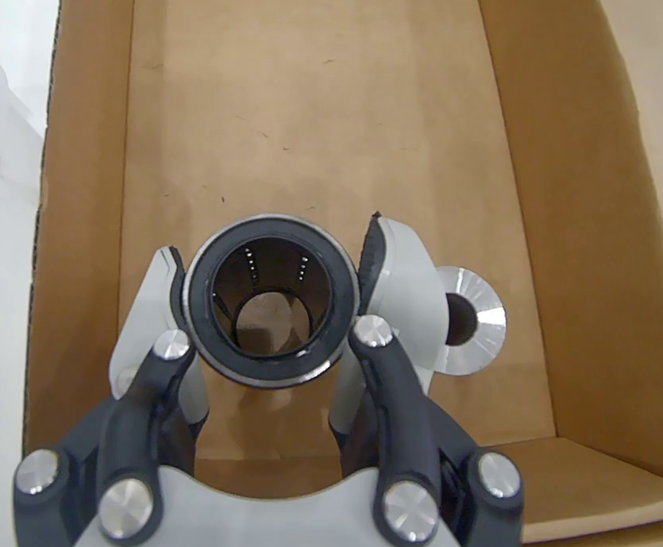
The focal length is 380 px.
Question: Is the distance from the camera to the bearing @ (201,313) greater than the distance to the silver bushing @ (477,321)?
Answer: no

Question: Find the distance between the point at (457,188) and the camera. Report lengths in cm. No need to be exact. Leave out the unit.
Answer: 20

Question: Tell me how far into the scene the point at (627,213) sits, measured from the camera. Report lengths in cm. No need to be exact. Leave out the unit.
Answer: 15

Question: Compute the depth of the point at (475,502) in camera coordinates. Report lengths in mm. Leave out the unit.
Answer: 70

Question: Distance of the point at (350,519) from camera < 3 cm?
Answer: no

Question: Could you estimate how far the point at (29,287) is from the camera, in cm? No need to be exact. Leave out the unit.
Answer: 11

